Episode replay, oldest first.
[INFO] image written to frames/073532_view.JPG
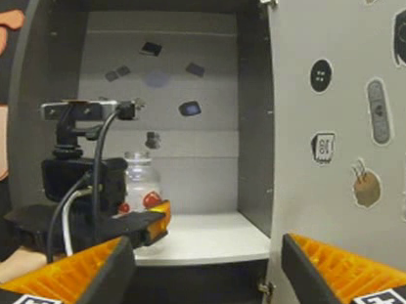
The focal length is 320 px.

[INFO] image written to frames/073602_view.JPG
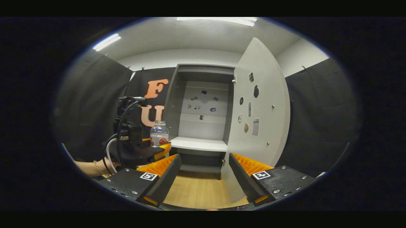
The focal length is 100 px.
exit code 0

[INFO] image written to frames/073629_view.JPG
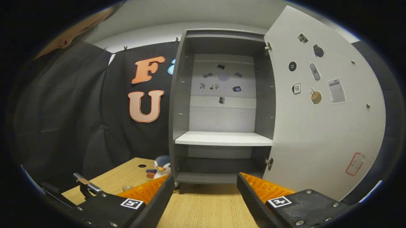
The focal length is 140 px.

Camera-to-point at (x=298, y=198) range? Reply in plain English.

The depth of the point at (x=298, y=198) is 0.056 metres.

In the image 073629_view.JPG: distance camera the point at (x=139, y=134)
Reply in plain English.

The camera sees the point at (x=139, y=134) at a depth of 0.920 metres.

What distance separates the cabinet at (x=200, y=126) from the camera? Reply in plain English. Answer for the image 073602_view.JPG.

In camera coordinates, the cabinet at (x=200, y=126) has a depth of 0.814 metres.

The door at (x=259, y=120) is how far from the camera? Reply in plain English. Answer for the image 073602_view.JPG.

From the lens, the door at (x=259, y=120) is about 0.231 metres away.

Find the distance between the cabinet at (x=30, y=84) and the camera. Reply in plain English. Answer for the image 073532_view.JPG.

From the lens, the cabinet at (x=30, y=84) is about 0.388 metres away.

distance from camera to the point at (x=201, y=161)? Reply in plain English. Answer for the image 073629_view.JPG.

Looking through the camera, the point at (x=201, y=161) is about 0.720 metres away.

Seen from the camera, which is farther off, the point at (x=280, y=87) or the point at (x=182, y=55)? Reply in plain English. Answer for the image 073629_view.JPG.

Checking the point at (x=280, y=87) against the point at (x=182, y=55), the farther from the camera turns out to be the point at (x=182, y=55).

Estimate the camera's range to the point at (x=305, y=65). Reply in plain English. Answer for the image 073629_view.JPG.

The camera sees the point at (x=305, y=65) at a depth of 0.240 metres.

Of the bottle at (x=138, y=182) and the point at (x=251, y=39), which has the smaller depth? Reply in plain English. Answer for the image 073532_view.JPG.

Looking at the bottle at (x=138, y=182) and the point at (x=251, y=39), the camera sits closer to the bottle at (x=138, y=182).

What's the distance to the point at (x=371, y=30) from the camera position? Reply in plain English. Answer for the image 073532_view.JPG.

The distance from the camera to the point at (x=371, y=30) comes out to 0.216 metres.

